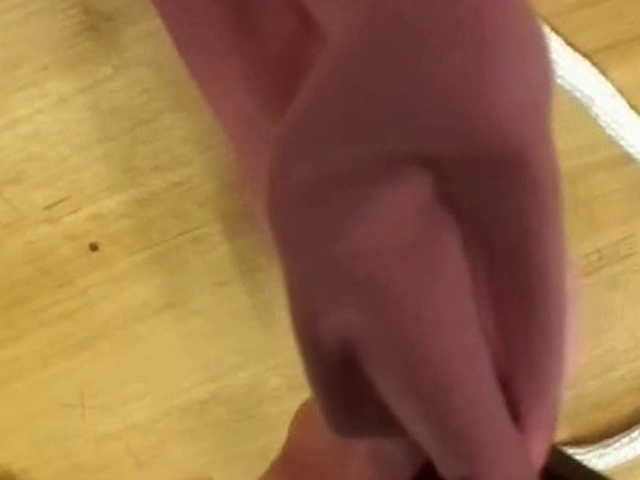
Point (175,63) lies at roughly 40.0 centimeters from the camera.
The camera depth at point (426,269) is 15.2 centimeters.
From where the picture was taken, point (498,452) is about 13.9 centimeters away.
From the viewpoint of this photo, point (165,100) is 40.7 centimeters away.
Point (457,97) lies at a distance from point (498,452) of about 5.2 centimeters.
Of point (128,13) and point (483,375), the one sitting further away is point (128,13).
The distance between the camera and point (457,97) comes out to 15.8 centimeters.
